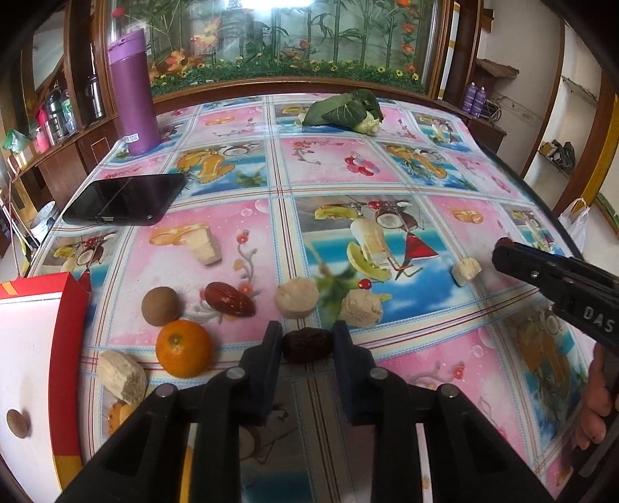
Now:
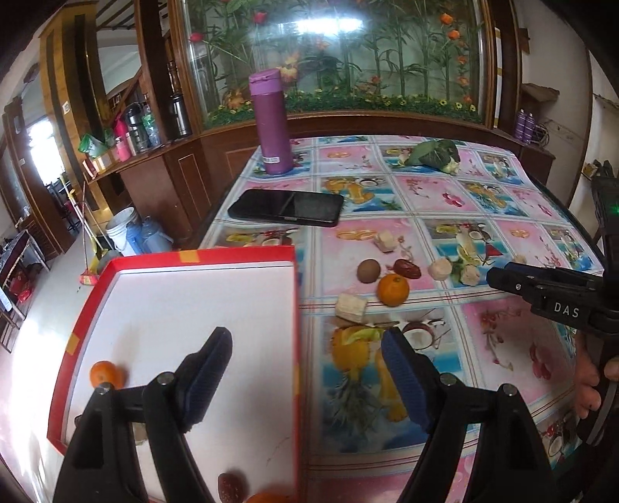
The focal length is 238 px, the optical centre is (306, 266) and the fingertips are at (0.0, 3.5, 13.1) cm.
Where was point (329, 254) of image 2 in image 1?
[132, 273]
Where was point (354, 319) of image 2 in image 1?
[120, 395]
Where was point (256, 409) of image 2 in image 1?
out of view
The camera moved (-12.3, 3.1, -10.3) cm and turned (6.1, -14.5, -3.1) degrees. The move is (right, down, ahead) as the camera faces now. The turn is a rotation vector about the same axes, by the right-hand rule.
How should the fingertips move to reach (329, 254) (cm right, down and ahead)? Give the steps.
Match in image 1: (132, 273)
Lens distortion: too large to triangulate
Depth by eye ≈ 27.9 cm
Right of the camera = (x − centre x) × depth ÷ focal length = (329 − 306) × 27.9 ÷ 238 = 2.7 cm
Down from the camera = (y − centre y) × depth ÷ focal length = (254 − 266) × 27.9 ÷ 238 = -1.4 cm
From the fingertips = (right, down, depth) − fingertips = (2.7, -1.4, 27.9) − (0.0, 3.5, 13.1) = (2.7, -4.9, 14.8) cm
Is that point where the fingertips would close? no
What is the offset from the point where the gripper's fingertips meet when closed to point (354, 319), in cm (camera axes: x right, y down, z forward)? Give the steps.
Match in image 1: (120, 395)
Lens distortion: too large to triangulate
Depth by eye ≈ 20.3 cm
Right of the camera = (x − centre x) × depth ÷ focal length = (354 − 306) × 20.3 ÷ 238 = 4.1 cm
Down from the camera = (y − centre y) × depth ÷ focal length = (319 − 266) × 20.3 ÷ 238 = 4.5 cm
From the fingertips = (right, down, depth) − fingertips = (4.1, 4.5, 20.3) − (0.0, 3.5, 13.1) = (4.1, 1.0, 7.2) cm
Is that point where the fingertips would close? no
